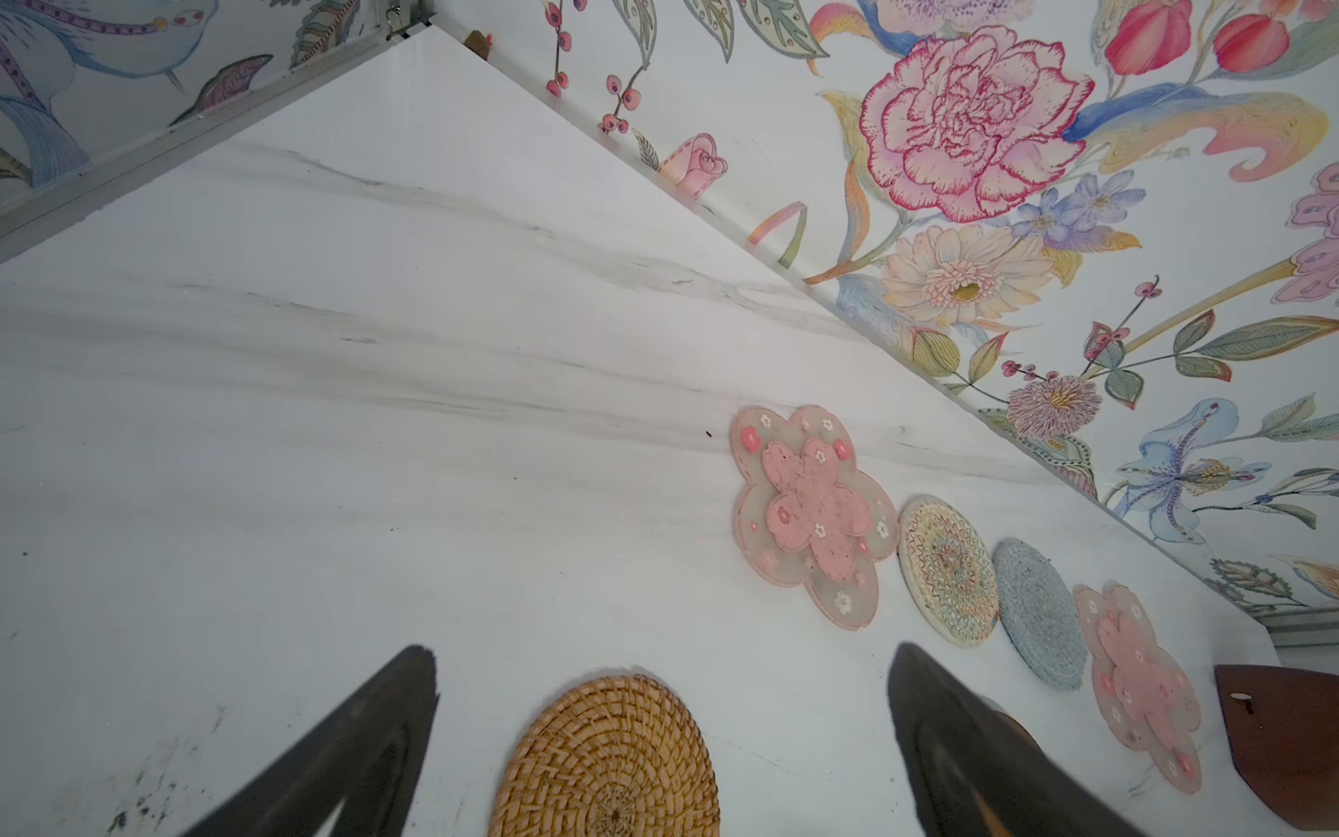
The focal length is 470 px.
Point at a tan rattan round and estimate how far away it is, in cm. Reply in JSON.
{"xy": [608, 762], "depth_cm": 21.6}
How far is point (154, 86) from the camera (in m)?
0.28
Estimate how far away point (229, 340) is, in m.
0.22
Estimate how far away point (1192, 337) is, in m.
0.42
